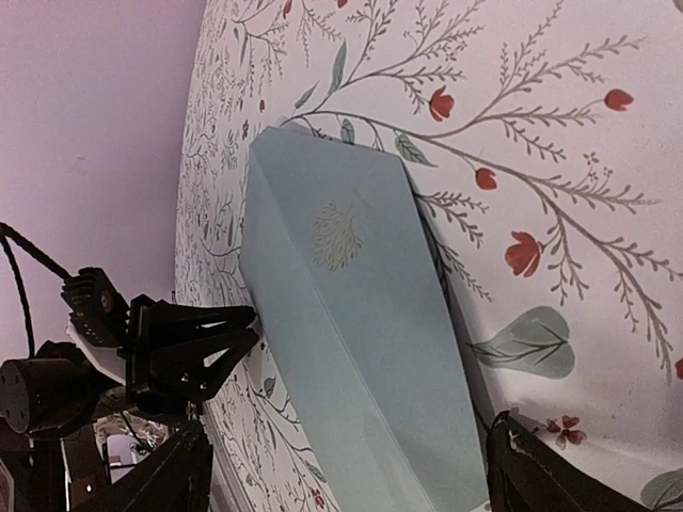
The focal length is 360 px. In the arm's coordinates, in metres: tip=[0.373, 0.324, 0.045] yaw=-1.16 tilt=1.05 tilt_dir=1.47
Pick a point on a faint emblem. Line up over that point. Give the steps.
Faint emblem: at (339, 236)
Going straight down, the gripper lands at: (399, 421)
Offset right in the picture: about -0.041 m
Offset up in the picture: about 0.058 m
Picture right, in the arm's axes = (cos(yaw), sin(yaw)) = (cos(-1.16), sin(-1.16)) = (0.399, -0.917)
Picture up, in the arm's axes = (-sin(yaw), cos(yaw)) = (0.917, 0.399)
Move = offset right * picture right + offset up * picture up = -0.041 * (0.399, -0.917) + 0.058 * (0.917, 0.399) = (0.037, 0.061) m
Goal = tip + move = (0.373, 0.324) + (0.037, 0.061) = (0.410, 0.385) m
Distance to move = sqrt(0.037^2 + 0.061^2) = 0.071 m
Lined up to begin with (within 0.02 m)? 0.071 >= 0.02, so no
